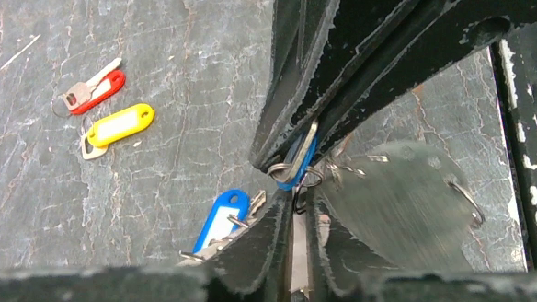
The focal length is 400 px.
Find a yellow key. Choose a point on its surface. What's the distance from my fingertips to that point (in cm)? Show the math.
Where the fingertips would meet: at (299, 195), depth ~ 14.9 cm
Yellow key: at (129, 121), depth ~ 26.9 cm
Forward = object depth - fingertip depth = 26.9 - 14.9 = 12.0 cm
Right of the fingertips ~ -11.7 cm
Down from the fingertips ~ -3.5 cm
Total distance = sqrt(forward**2 + right**2 + down**2) = sqrt(12.0**2 + (-11.7)**2 + (-3.5)**2) = 17.1 cm
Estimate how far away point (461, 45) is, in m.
0.089
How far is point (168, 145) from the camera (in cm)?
25.8
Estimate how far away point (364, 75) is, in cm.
10.0
